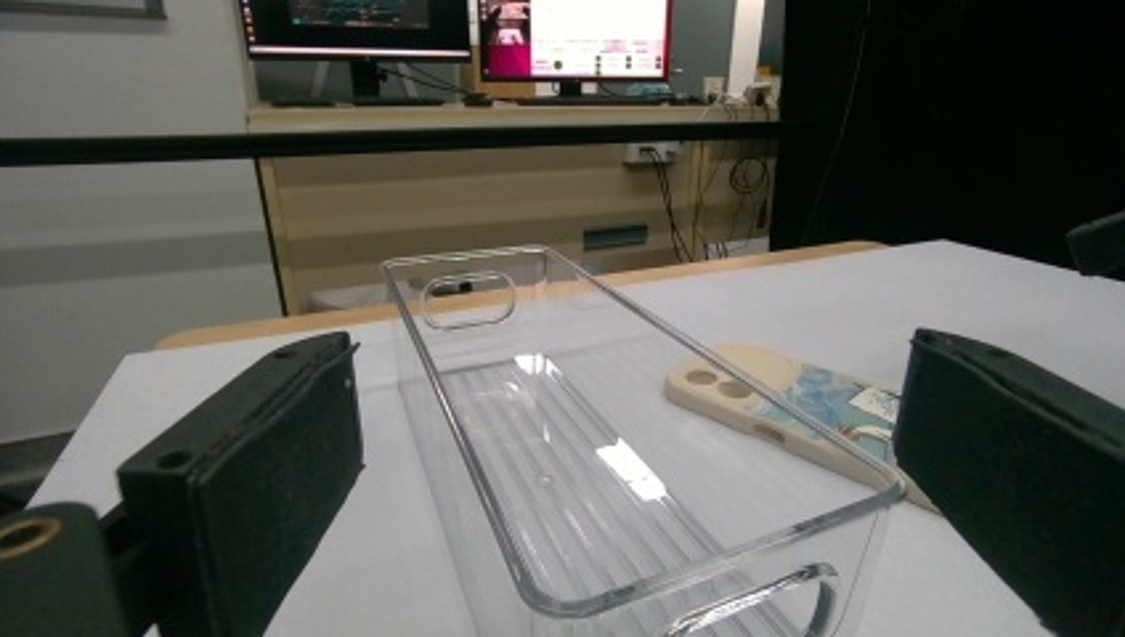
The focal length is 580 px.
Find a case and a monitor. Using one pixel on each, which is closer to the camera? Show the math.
Case: pixel (643, 524), depth ≈ 23.0 cm
Monitor: pixel (569, 43), depth ≈ 178.8 cm
Compare the depths: 23.0 < 178.8
Closer to the camera: case
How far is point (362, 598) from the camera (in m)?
0.201
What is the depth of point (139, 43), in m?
1.097
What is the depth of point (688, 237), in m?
1.810
